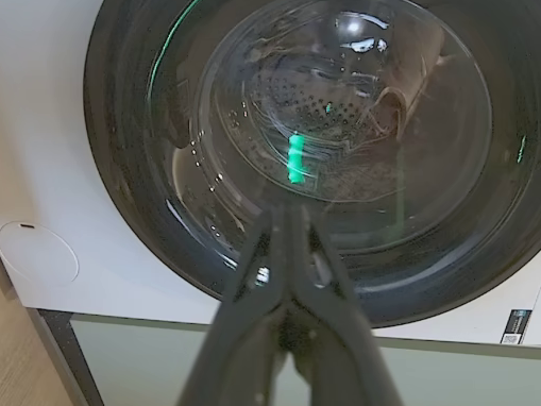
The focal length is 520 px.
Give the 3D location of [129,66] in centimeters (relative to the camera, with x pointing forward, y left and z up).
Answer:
(47.3, 12.9, 12.5)

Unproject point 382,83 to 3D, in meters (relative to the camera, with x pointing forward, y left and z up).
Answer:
(0.484, -0.106, 0.114)

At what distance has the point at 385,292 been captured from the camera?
589mm

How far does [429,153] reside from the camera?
1.691ft

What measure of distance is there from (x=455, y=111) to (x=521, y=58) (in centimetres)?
8.4

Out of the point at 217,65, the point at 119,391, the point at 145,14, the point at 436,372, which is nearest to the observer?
the point at 145,14

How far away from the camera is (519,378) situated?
715mm

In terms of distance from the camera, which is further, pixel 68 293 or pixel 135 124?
pixel 68 293

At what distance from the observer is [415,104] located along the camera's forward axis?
1.602 feet

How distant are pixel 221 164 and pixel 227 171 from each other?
12mm

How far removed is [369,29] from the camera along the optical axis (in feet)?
1.484

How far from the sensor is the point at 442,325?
661mm

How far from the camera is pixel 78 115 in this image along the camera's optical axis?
1.808 ft

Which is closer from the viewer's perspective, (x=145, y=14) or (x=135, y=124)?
(x=145, y=14)

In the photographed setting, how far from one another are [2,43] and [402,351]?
0.611 m

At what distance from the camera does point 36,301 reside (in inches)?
30.46

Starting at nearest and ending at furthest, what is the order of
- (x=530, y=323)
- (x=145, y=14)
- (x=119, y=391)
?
(x=145, y=14)
(x=530, y=323)
(x=119, y=391)

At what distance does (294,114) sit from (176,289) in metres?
0.302

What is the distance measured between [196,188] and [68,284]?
0.290 m

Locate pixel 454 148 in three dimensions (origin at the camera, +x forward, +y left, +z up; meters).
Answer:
(0.503, -0.182, 0.054)

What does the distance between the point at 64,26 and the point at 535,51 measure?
0.423 m

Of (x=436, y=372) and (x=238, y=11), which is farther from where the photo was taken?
(x=436, y=372)

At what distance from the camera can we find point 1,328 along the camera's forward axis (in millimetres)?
792
